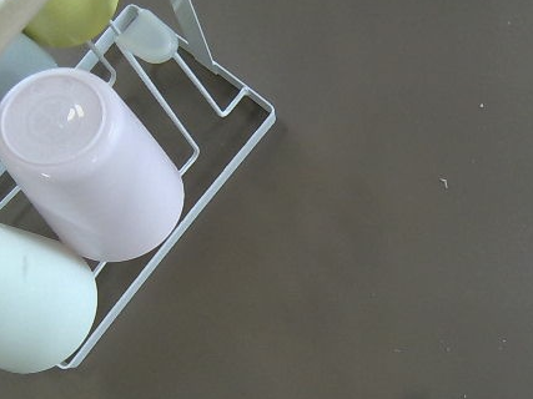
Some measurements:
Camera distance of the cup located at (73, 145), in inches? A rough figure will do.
10 in.
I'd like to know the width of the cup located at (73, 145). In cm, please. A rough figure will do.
6 cm.
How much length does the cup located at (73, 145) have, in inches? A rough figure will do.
4 in.
